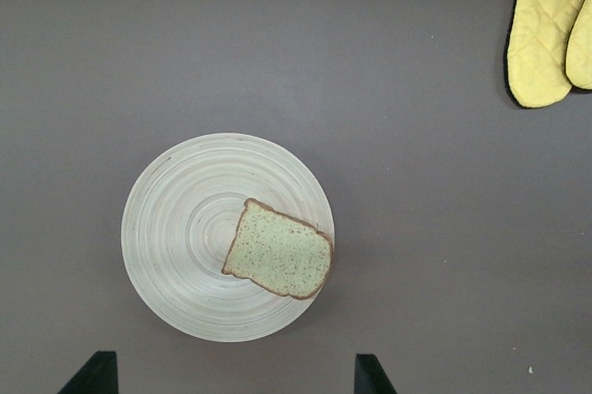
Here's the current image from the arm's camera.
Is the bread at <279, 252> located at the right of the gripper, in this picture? yes
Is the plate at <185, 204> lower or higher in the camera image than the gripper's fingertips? higher
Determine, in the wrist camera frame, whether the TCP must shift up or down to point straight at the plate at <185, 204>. up
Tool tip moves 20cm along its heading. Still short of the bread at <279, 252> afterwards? yes
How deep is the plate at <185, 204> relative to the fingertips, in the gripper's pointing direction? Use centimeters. ~41.7cm
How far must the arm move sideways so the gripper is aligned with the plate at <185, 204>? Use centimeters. left 10.3cm
